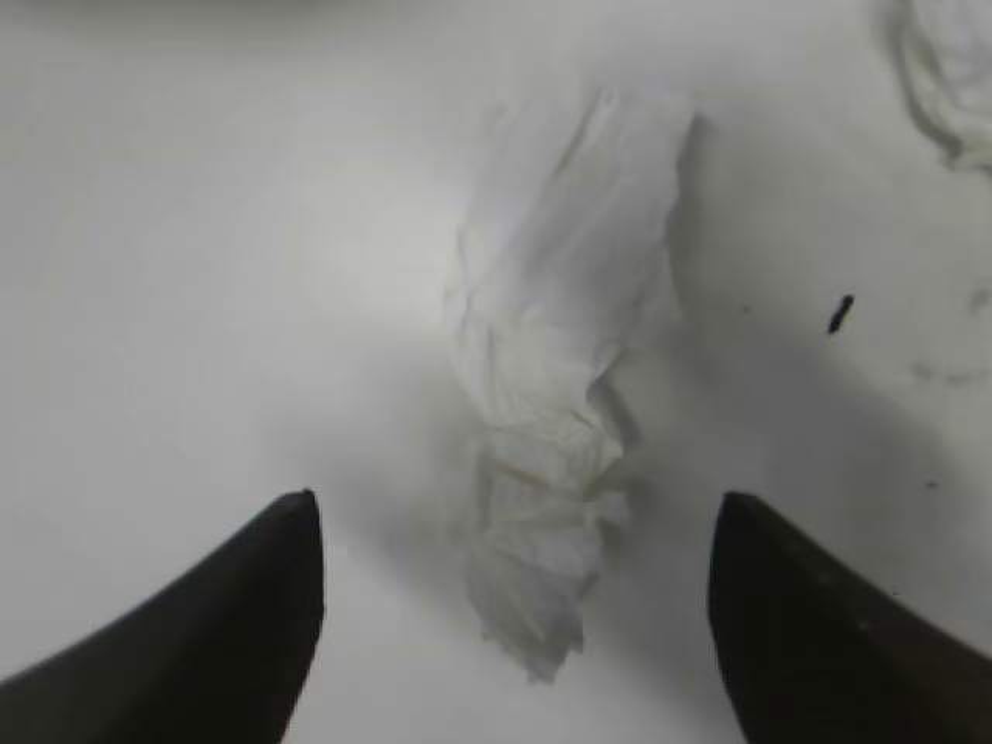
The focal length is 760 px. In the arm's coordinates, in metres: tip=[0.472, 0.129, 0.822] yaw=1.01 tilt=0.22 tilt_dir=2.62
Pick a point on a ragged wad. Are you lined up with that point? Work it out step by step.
Ragged wad: at (558, 389)
Going straight down, the gripper lands at: (509, 447)
Error right in the image: about 0.012 m
Error up in the image: about 0.013 m
Image right, in the arm's axes = (cos(yaw), sin(yaw)) = (cos(1.01), sin(1.01)) = (0.532, 0.847)
Image up, in the arm's axes = (-sin(yaw), cos(yaw)) = (-0.847, 0.532)
Move = error right * image right + error up * image up = 0.012 * (0.532, 0.847) + 0.013 * (-0.847, 0.532) = (-0.005, 0.017) m
New position = tip + move = (0.472, 0.129) + (-0.005, 0.017) = (0.467, 0.146) m
Length of the move = sqrt((-0.005)^2 + 0.017^2) = 0.018 m
Lined up (within 0.02 m)? 0.018 < 0.02, so yes
